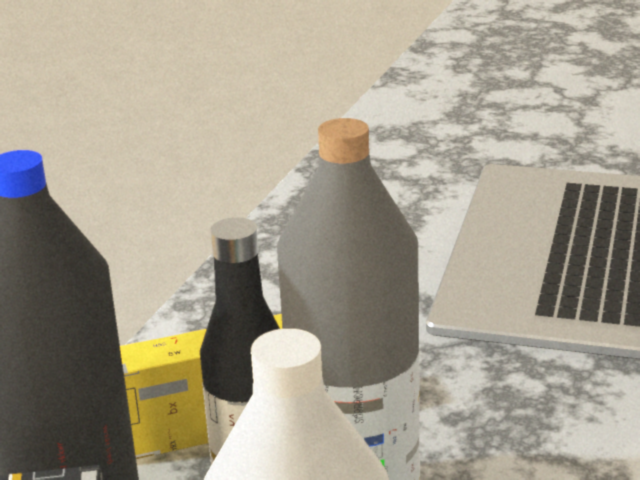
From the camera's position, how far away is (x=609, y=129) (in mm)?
1481

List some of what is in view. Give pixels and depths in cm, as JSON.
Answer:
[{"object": "bottle", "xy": [358, 294], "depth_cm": 75.9}]

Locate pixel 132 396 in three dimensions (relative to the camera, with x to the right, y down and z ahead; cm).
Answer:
(-14.1, 11.7, 95.7)

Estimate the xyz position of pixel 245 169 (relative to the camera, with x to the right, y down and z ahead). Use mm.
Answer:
(-196, -185, 3354)

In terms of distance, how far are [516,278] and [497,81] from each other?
50.9 cm

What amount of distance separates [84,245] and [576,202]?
673mm

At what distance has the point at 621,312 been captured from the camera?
3.660 ft

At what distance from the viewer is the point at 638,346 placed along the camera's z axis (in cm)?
107.0

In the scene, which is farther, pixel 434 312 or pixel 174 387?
pixel 434 312

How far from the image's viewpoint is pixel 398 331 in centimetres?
78.5

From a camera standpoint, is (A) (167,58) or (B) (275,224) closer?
(B) (275,224)

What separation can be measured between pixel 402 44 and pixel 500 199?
9.406 feet

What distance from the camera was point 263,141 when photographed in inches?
137.95

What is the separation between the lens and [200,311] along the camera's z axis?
1.170 metres

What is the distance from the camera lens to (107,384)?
2.570 feet

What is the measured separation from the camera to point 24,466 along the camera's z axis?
0.789 m

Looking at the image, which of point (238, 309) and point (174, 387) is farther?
point (174, 387)

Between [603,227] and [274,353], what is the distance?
0.763 meters
